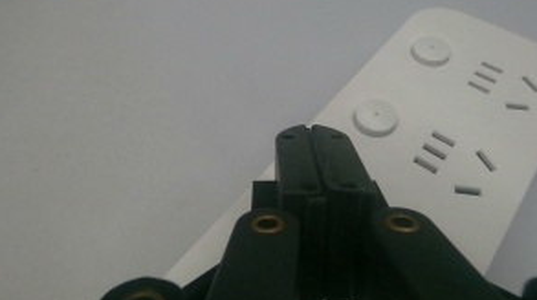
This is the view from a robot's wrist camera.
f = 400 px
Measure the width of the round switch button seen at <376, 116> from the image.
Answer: 1.4 cm
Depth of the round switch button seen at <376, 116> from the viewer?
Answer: 13.5 cm
